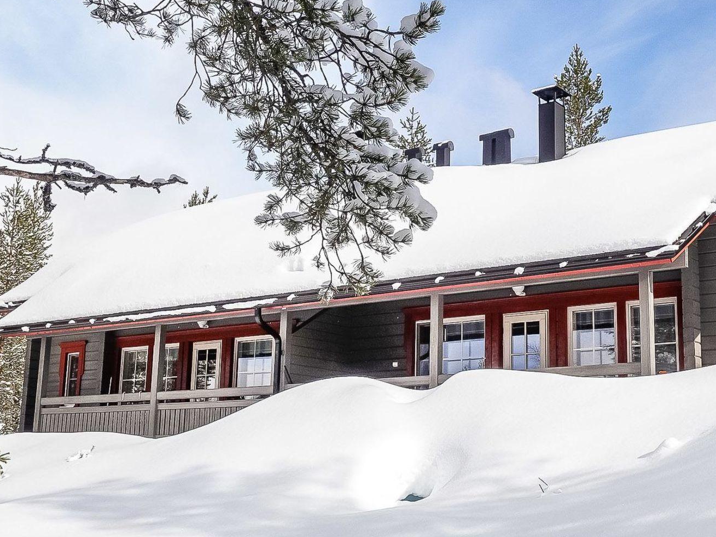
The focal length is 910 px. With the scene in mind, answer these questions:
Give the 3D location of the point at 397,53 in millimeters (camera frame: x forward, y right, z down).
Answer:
(4999, 217, -1188)

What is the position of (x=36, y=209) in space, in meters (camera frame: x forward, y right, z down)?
(42.89, -14.60, -2.74)

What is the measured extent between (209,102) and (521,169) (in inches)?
550

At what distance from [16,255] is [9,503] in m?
31.6

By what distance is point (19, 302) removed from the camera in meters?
23.9

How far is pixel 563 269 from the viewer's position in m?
13.1

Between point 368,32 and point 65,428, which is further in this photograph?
point 65,428

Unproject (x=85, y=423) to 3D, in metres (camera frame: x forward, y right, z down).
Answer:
(19.71, -5.63, 3.19)

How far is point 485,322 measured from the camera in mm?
16859

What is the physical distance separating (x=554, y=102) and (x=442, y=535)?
45.6 ft

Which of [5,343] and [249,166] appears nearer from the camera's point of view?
[249,166]

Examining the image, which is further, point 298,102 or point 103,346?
point 103,346

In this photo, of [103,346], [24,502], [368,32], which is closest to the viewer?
[368,32]

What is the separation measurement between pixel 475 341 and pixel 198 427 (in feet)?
17.2

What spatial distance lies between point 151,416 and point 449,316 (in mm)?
6046

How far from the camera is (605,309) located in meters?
15.4

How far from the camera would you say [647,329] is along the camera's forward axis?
12.5 meters

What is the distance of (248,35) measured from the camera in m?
5.44

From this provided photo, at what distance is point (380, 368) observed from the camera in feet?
59.7

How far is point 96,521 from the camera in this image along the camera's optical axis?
10.4 m

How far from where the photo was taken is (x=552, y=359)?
15883mm

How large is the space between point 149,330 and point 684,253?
1324 centimetres

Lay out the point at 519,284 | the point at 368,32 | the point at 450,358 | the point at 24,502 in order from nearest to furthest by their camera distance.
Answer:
the point at 368,32, the point at 24,502, the point at 519,284, the point at 450,358
